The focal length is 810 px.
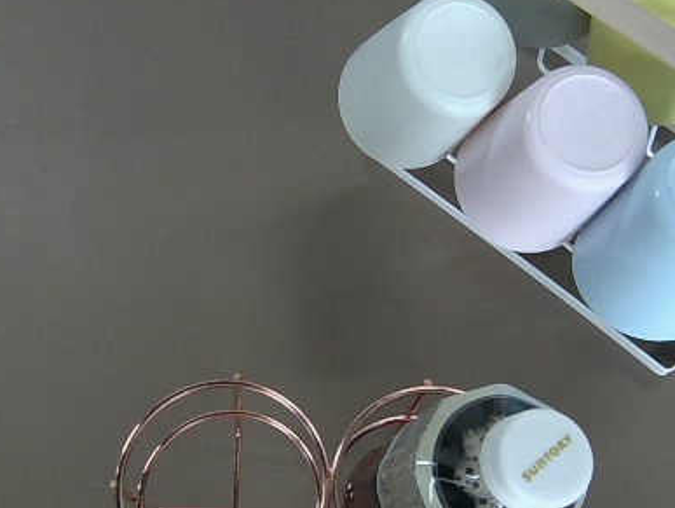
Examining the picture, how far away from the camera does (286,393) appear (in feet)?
1.639

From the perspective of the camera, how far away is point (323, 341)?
50.7cm

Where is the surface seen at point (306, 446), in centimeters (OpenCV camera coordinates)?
(-1.9, 11.6, 48.6)

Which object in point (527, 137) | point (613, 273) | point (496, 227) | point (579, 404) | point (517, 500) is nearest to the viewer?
point (517, 500)

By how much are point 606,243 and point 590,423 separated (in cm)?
13.2

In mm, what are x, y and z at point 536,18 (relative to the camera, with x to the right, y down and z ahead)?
(105, -125, 438)

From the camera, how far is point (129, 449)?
0.500 meters

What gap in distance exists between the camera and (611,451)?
466 mm

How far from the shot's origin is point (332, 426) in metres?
0.490

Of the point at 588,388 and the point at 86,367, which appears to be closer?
the point at 588,388

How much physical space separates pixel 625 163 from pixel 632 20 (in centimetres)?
6.2

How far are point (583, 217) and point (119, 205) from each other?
308mm

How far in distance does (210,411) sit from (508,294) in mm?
199

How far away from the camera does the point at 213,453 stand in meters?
0.494

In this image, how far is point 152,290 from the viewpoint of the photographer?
53.1 cm

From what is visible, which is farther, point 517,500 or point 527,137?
point 527,137

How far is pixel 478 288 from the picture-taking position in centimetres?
50.4

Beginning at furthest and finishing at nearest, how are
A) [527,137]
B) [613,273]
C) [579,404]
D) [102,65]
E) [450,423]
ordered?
[102,65]
[579,404]
[613,273]
[527,137]
[450,423]

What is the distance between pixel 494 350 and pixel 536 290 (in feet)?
0.149

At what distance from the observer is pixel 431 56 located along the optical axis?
38.1cm

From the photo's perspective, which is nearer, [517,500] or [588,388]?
[517,500]

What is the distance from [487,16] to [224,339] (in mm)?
254

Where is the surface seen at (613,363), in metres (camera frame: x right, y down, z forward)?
(0.164, 0.066, 0.481)
